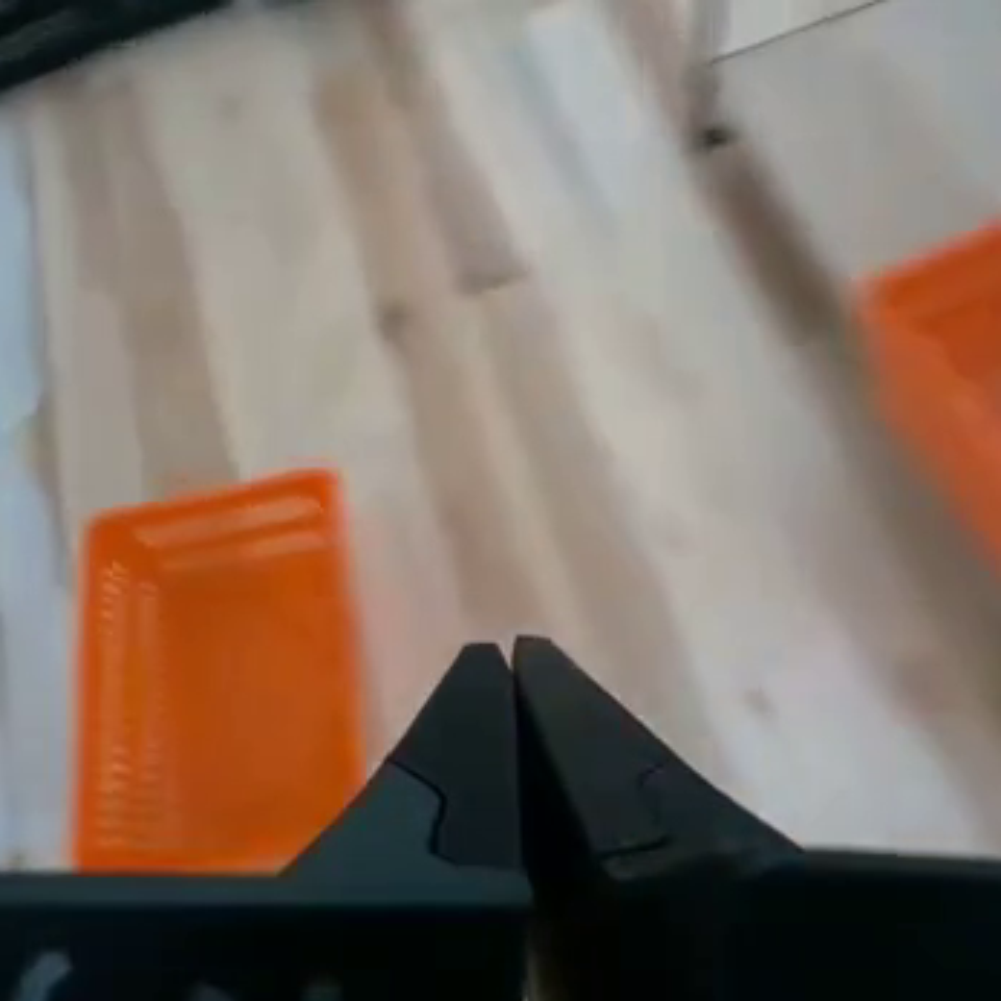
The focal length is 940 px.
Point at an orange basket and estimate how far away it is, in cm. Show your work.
Location: (220, 774)
Edge pixels: (79, 672), (359, 672)
Span in the image = 359 - 79 = 280 px
Real span ~ 11.6 cm
Depth = focal length * real span / span in the image = 940 * 11.6 / 280 = 38.9 cm
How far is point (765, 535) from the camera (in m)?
0.400
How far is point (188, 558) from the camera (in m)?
0.441
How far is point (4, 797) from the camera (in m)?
0.424
